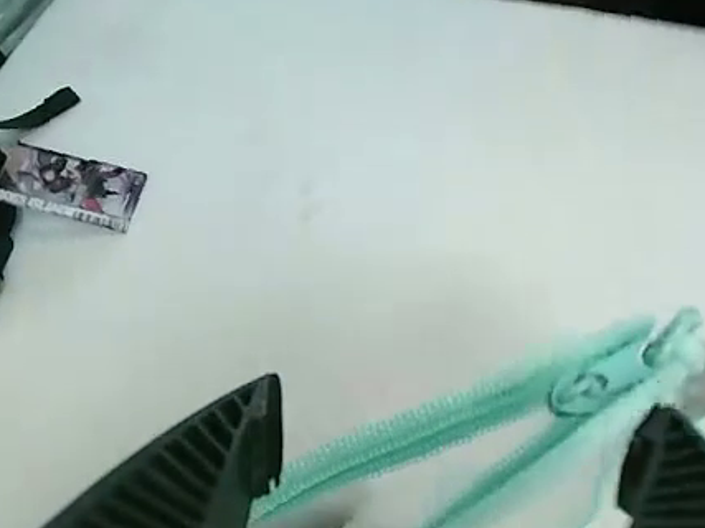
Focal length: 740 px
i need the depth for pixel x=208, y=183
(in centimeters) Roughly 51.9 cm.
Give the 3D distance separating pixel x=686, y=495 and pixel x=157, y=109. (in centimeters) ~53.6 cm
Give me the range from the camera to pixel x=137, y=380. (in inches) Roughly 17.5 in.
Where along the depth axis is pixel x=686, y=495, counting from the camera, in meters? Roughly 0.099 m from the viewpoint.
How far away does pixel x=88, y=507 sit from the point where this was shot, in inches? Around 3.8 in.
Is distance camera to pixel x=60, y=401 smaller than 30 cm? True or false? False.
